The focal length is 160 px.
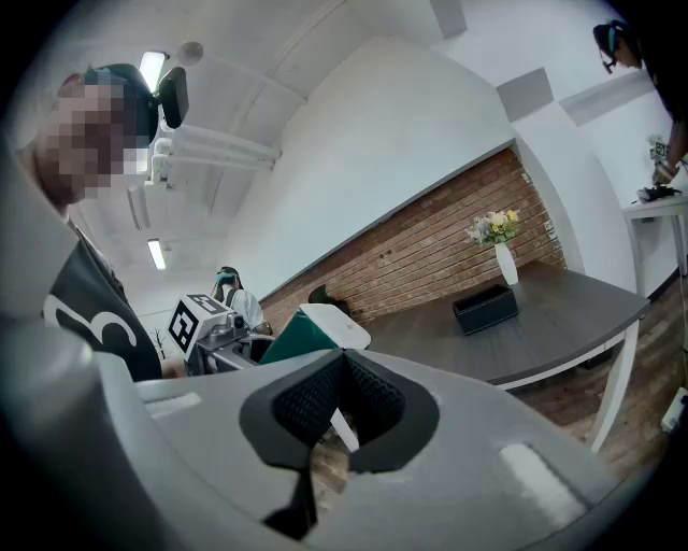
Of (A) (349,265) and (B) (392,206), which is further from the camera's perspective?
(A) (349,265)

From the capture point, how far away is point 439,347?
481 mm

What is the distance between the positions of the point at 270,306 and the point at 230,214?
1.524 metres

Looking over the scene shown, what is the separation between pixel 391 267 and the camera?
1.110 metres

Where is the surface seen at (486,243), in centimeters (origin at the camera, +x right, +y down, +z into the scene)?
(65.9, -13.8, 61.8)

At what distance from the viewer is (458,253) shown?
85.2cm

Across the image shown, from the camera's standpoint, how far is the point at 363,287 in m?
1.268

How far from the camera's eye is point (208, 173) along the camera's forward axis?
4.532 feet

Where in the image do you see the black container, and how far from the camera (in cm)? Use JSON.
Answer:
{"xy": [486, 307], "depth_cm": 40.9}

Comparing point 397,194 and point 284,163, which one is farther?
point 284,163

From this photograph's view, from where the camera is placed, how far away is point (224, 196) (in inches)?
69.01

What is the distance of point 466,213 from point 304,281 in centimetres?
148.1

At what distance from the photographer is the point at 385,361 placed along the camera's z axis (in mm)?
89

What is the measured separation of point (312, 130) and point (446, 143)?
3.561 feet

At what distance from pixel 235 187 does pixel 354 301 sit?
6.722 feet

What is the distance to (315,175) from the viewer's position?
3.892 feet

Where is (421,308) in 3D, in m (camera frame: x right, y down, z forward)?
(0.469, 0.218, 0.939)

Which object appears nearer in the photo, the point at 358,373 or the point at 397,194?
the point at 358,373
